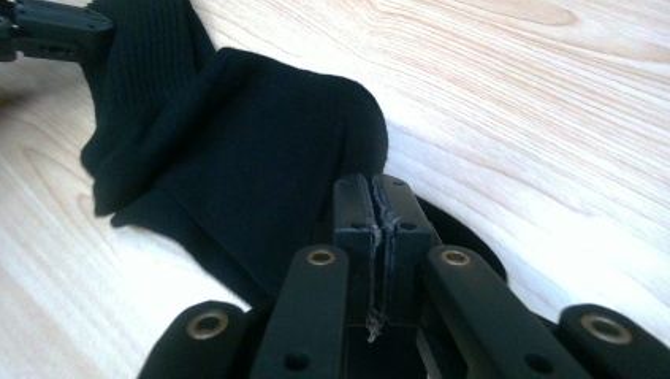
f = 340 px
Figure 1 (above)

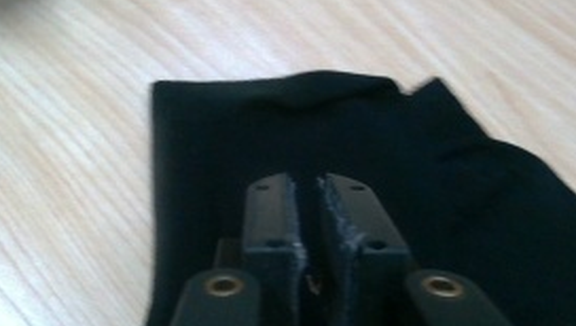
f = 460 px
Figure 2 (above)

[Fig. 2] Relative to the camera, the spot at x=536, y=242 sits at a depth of 7.2 inches.
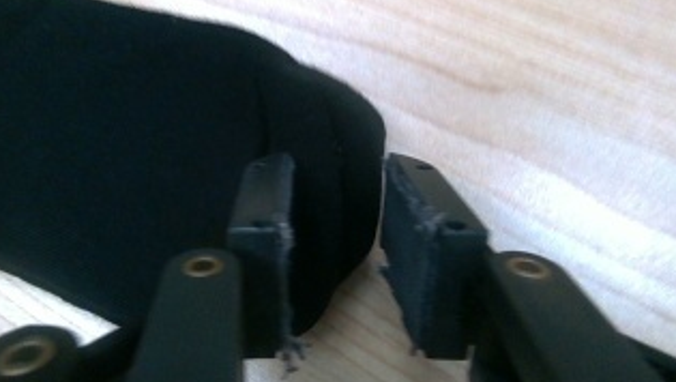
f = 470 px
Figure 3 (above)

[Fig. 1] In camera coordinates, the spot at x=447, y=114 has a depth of 6.7 inches.
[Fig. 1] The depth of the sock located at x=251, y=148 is 6.7 inches.
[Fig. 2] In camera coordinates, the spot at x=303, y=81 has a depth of 8.2 inches.
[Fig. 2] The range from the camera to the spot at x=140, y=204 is 6.8 inches.
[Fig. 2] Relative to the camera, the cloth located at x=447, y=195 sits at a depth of 7.5 inches.
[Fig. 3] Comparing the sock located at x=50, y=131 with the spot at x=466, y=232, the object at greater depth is the sock located at x=50, y=131.
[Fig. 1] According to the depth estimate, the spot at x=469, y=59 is 7.0 inches from the camera.
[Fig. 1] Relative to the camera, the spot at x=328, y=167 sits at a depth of 6.2 inches.
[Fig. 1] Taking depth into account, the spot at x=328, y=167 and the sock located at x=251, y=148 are 1.7 inches apart.
